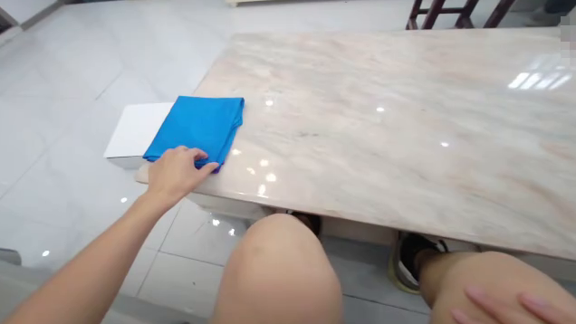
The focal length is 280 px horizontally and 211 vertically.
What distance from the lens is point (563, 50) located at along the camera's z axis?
671mm

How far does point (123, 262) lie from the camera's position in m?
0.351

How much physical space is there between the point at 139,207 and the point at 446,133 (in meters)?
0.568

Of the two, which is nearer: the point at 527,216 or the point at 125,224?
the point at 125,224

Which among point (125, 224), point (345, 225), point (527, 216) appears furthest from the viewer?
point (345, 225)

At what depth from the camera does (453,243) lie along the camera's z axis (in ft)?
2.409

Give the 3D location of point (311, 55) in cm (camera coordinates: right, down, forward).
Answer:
(6.5, -39.2, 74.5)

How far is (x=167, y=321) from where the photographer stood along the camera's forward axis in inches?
21.41

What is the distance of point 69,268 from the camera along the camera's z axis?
1.026 feet

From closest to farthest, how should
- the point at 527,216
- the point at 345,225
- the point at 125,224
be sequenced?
the point at 125,224, the point at 527,216, the point at 345,225

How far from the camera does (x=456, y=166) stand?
1.782ft

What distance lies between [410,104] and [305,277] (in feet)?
1.705

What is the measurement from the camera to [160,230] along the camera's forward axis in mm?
957

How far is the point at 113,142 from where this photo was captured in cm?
101.7

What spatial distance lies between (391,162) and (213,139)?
351 mm

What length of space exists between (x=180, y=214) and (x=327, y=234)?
0.493 meters

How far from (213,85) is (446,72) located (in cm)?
57.0

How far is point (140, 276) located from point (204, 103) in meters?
0.766

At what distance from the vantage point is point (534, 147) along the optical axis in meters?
0.563

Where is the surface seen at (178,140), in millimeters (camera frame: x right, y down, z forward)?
(-243, -62, 591)

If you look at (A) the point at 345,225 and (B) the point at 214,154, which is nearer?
(B) the point at 214,154

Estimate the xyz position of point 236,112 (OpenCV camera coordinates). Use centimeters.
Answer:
(-11.9, -15.1, 62.2)
